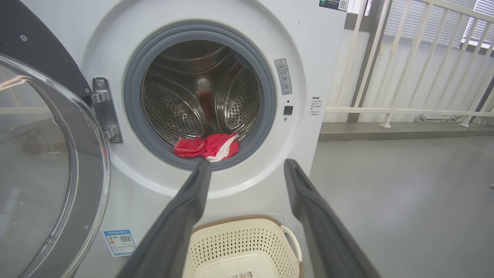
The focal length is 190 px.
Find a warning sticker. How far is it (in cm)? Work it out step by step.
Pixel: (282, 66)
Edge pixels: (280, 59), (288, 93)
Apparent size = √((288 − 280)² + (93 − 59)²) = 35 px
Physical size ≈ 8.2 cm
Distance from the camera = focal length × physical size / apparent size = 190 × 8.2 / 35 = 44.5 cm
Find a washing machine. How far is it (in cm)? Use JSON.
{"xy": [109, 57], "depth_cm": 35.3}
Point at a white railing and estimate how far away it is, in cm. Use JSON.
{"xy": [452, 99], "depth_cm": 170.4}
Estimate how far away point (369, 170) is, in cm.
115.6
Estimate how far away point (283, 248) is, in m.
0.548
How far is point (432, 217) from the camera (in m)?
0.810
